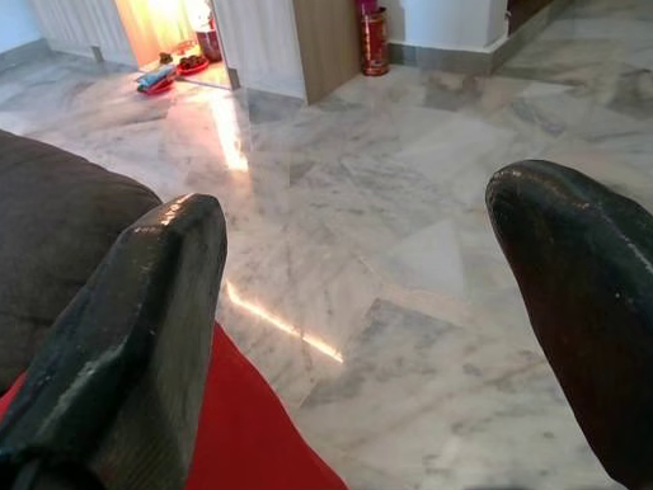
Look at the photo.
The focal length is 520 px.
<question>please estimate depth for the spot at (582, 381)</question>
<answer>7.8 centimeters</answer>
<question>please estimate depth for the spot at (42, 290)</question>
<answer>33.6 centimeters</answer>
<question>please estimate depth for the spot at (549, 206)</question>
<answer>8.1 centimeters</answer>
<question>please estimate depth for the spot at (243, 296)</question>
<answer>103.8 centimeters</answer>
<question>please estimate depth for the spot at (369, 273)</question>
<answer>104.8 centimeters</answer>
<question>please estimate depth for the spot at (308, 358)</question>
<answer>90.8 centimeters</answer>
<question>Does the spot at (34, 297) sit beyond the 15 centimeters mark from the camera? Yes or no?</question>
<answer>Yes</answer>
